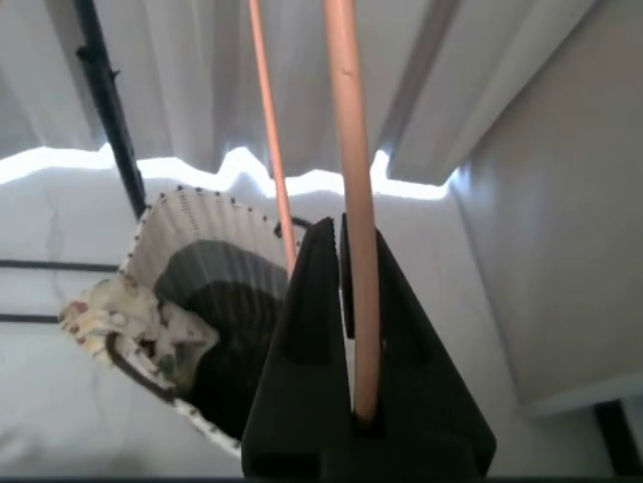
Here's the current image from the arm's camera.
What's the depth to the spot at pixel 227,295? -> approximately 102.1 centimeters
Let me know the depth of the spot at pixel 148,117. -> approximately 108.7 centimeters
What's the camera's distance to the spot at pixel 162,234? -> approximately 78.5 centimeters
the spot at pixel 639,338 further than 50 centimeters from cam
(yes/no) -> yes
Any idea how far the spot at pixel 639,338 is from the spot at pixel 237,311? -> approximately 86.6 centimeters
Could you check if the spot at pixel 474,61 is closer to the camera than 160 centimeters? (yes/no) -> yes
